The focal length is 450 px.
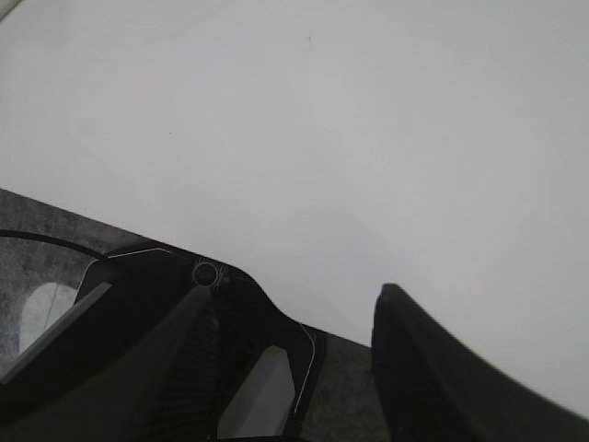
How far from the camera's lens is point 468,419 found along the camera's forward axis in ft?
0.208

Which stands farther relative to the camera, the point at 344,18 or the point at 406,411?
the point at 344,18

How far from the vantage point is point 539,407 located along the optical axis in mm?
67

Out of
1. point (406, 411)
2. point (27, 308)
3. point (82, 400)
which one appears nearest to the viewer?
point (82, 400)

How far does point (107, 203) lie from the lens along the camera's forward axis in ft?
1.207

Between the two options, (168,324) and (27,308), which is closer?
(168,324)

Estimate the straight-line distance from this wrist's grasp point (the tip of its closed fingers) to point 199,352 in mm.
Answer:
30

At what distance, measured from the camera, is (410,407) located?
0.293 feet

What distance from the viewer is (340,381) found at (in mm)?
1060

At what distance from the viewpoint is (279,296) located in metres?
0.348

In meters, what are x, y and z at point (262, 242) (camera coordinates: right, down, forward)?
(-0.027, 0.031, 0.353)

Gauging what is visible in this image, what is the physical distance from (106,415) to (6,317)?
4.440 feet

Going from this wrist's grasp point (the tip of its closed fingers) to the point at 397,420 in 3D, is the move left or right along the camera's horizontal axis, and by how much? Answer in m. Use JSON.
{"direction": "right", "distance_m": 0.023}

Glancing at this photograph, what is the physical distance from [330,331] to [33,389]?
432mm

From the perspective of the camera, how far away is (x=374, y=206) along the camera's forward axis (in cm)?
34.7

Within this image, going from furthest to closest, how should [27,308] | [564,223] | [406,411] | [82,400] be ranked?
[27,308] → [564,223] → [406,411] → [82,400]

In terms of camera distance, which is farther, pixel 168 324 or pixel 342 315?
pixel 342 315

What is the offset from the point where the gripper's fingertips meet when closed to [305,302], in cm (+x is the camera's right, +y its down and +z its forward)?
(0.8, 5.0, 22.5)

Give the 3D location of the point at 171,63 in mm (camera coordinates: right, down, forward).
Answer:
(-102, -115, 372)

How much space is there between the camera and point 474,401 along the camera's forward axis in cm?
6.8

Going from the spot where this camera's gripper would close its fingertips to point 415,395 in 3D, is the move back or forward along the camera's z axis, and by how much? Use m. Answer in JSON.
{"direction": "back", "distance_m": 0.035}

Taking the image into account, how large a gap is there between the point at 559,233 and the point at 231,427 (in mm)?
537

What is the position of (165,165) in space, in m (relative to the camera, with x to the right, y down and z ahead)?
(-0.106, -0.031, 0.365)

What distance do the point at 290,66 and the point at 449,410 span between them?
32.8 centimetres

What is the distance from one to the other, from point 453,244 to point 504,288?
0.157 feet

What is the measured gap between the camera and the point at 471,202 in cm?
34.1

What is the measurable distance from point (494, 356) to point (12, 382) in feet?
1.782
